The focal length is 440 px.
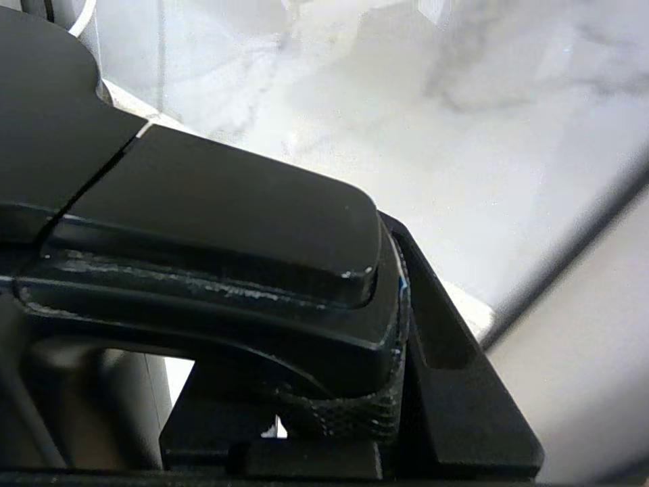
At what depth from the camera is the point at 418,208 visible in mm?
360

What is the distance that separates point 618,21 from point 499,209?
130 mm

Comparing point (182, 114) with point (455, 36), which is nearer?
point (455, 36)

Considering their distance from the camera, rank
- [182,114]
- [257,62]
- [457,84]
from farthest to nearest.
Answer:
[182,114]
[257,62]
[457,84]

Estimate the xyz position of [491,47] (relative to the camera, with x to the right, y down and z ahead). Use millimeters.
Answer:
(99, -118, 266)

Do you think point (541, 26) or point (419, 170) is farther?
point (419, 170)

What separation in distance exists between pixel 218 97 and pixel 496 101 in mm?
247

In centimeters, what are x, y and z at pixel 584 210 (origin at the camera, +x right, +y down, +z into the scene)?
(16.6, -2.2, 29.0)

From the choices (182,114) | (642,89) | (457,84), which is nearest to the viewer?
(642,89)

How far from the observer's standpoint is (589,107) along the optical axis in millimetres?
258

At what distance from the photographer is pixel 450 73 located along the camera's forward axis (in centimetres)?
28.7

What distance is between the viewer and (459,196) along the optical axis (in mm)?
336

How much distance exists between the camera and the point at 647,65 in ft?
0.767

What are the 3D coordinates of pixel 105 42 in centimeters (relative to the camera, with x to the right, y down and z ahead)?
(-22.7, -20.8, 43.1)

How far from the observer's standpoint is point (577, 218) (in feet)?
0.969

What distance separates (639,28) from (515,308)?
0.206 metres

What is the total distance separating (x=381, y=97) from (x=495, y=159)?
0.299ft

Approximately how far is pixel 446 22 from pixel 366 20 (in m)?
0.054

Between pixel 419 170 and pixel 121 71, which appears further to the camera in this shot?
pixel 121 71

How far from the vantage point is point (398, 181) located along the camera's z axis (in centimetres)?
35.6

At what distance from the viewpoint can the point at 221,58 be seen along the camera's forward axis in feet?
1.233

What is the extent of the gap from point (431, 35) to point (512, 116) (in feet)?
0.237

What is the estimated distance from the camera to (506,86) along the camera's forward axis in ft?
0.903
